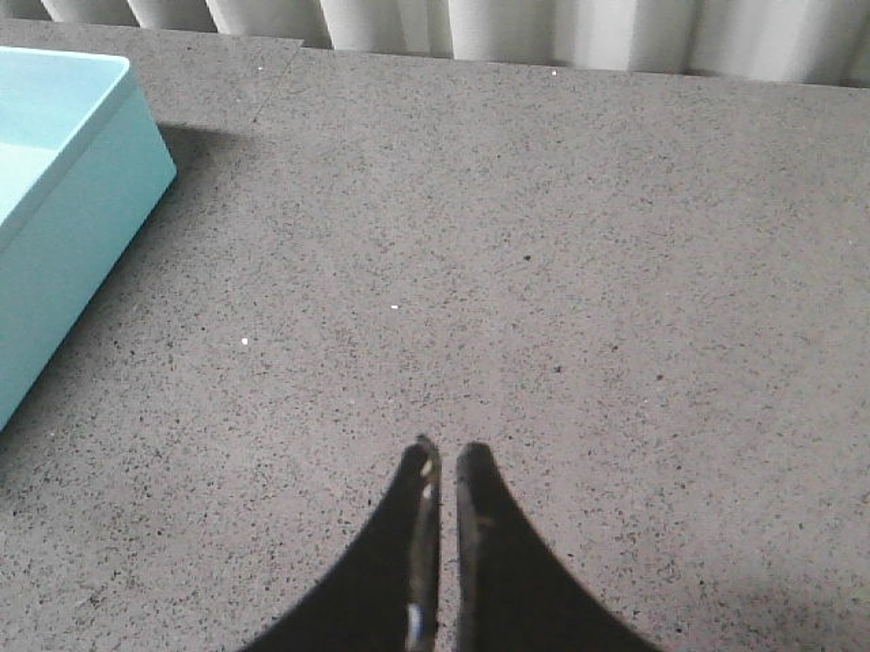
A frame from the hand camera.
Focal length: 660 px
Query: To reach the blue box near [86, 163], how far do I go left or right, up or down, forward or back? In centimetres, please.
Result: 23.2 to the left, then 0.6 up, then 36.0 forward
